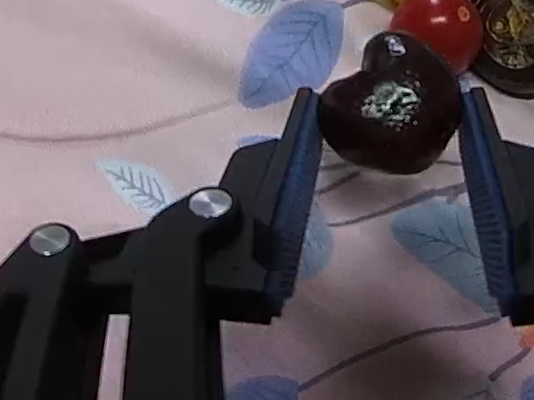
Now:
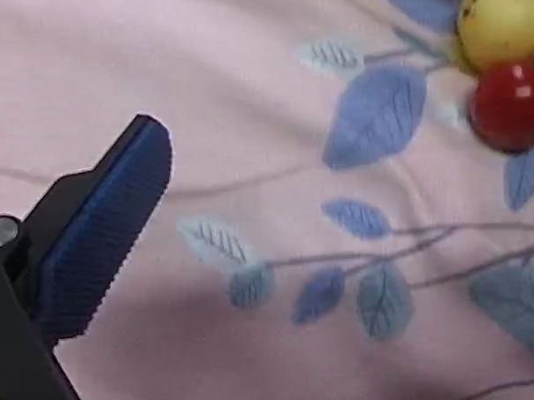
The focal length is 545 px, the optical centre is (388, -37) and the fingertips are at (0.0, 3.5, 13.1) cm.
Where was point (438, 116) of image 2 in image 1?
[356, 50]
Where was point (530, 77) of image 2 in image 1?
[446, 5]
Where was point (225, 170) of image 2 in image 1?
[142, 112]
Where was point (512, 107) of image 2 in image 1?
[427, 35]
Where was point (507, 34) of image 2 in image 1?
out of view
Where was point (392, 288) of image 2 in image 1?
[311, 226]
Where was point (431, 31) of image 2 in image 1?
out of view
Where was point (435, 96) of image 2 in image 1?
[352, 30]
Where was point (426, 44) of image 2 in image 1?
out of view
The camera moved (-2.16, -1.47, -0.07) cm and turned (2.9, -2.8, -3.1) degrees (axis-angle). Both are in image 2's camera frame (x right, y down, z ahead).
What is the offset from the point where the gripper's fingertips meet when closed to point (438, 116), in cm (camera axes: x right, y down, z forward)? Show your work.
Match in image 1: (356, 50)
Lens distortion: small
Corrected for the turn = (356, 50) rotated by (-2.9, 2.8, 3.1) degrees = (377, 77)
Parallax in x = 377 - 438 = -61 px
Pixels from centre = 377 - 388 = -11 px
Depth = (focal length * move right - pixels from centre * move ahead) / parallax = (545 * (-2.16) - (-11) * (-0.07)) / (-61) = (-1177.2 - 0.77) / (-61) = -1177.97 / (-61) = 19.3 cm
Right of the camera ~ 1.9 cm
Down from the camera ~ 5.6 cm
From the fingertips = (right, down, depth) - fingertips = (1.9, 5.6, 19.3) - (0.0, 3.5, 13.1) = (1.9, 2.1, 6.2) cm
Is that point where the fingertips would close? no
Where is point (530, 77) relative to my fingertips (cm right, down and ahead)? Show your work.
Match in image 1: (446, 5)
Lens distortion: too large to triangulate
Depth by eye ~ 16.9 cm
Right of the camera ~ 4.6 cm
Down from the camera ~ 3.7 cm
From the fingertips = (right, down, depth) - fingertips = (4.6, 3.7, 16.9) - (0.0, 3.5, 13.1) = (4.6, 0.2, 3.8) cm
Is that point where the fingertips would close? no
